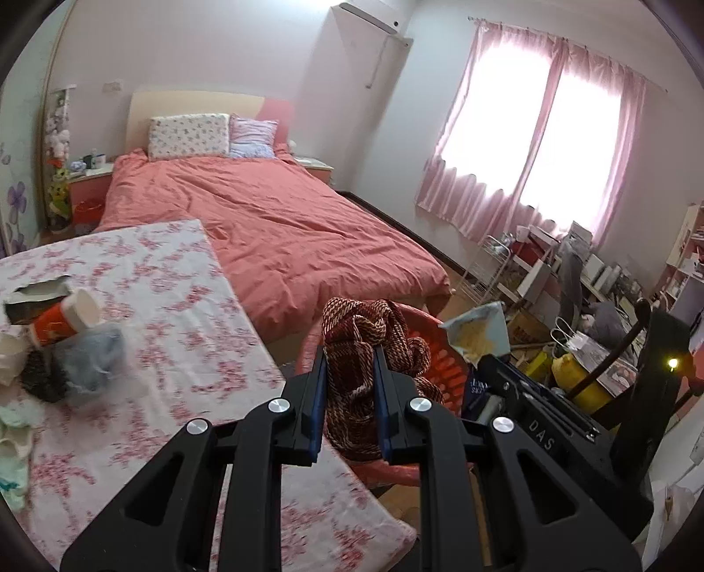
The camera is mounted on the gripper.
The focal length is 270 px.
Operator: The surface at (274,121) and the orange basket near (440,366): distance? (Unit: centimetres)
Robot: 245
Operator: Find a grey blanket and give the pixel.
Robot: grey blanket not found
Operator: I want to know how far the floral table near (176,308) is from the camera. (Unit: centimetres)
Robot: 27
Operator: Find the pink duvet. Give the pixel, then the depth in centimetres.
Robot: (273,220), 115 centimeters
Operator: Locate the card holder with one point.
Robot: no card holder in view
